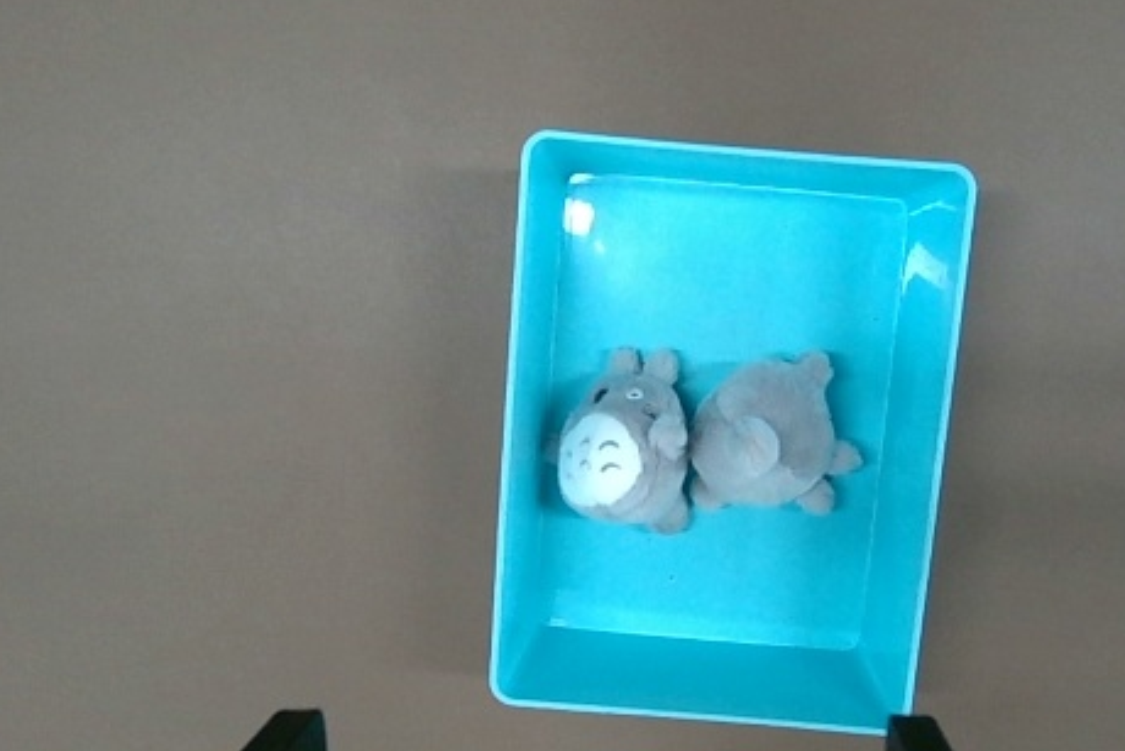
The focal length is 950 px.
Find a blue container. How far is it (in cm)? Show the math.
Position in the image: (734, 155)
Endpoints: (505, 416), (941, 452)
Size in the image = sqrt((941 - 505)^2 + (452 - 416)^2) = 437 px
Actual size ≈ 24.6 cm
Distance from the camera = focal length * actual size / size in the image = 950 * 24.6 / 437 = 53.5 cm
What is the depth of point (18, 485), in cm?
62.8
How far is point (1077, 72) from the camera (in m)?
0.588
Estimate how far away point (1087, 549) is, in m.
0.630
